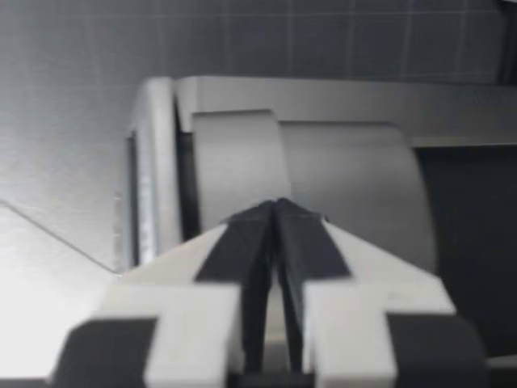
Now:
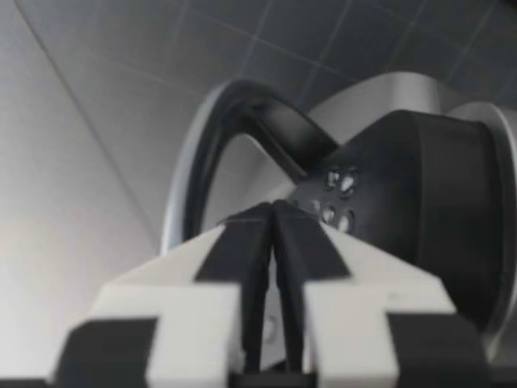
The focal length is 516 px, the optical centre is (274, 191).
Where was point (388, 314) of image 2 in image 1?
on the gripper
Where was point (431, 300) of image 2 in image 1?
on the gripper
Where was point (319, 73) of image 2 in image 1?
hidden
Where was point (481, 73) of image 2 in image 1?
[331, 21]
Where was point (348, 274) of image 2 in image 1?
on the gripper
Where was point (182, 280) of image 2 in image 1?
on the gripper
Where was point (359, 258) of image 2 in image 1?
on the gripper
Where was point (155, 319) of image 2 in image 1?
on the gripper
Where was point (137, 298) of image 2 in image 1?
on the gripper
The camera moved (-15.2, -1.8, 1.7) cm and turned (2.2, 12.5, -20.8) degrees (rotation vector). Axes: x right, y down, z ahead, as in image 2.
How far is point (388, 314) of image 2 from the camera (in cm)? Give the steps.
Match in image 1: it moves with the camera, so can't triangulate
Estimated depth ≈ 6.1 cm
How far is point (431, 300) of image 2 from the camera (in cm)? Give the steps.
Match in image 1: it moves with the camera, so can't triangulate
Estimated depth ≈ 6.4 cm
